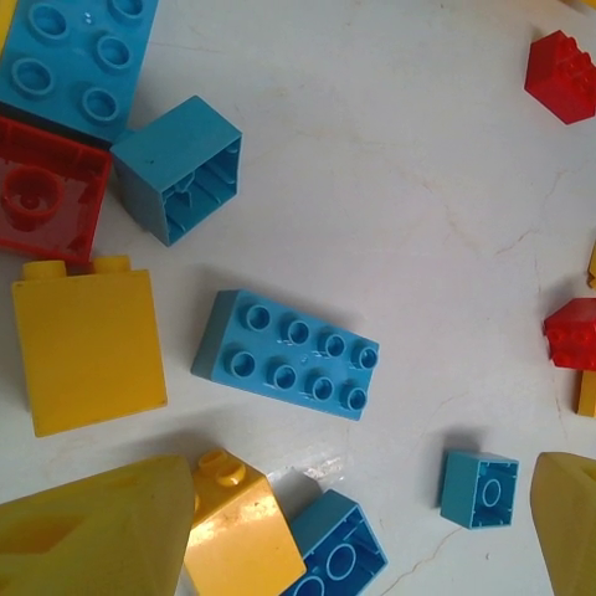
Operator: Which direction, left or right, should a viewer glance to move from the long blue lego located at (266, 348) over to the yellow brick located at (88, 340) in this picture? Format: JSON
Robot: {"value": "left"}
Operator: Suppose the long blue lego located at (266, 348) and the yellow brick located at (88, 340) switched positions. On which side of the yellow brick located at (88, 340) would the long blue lego located at (266, 348) then be, right or left? Format: JSON
Robot: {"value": "left"}
Operator: Trimming the picture strip by strip from its bottom, does the long blue lego located at (266, 348) survive longer than the small blue brick located at (176, 167)? Format: JSON
Robot: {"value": "no"}
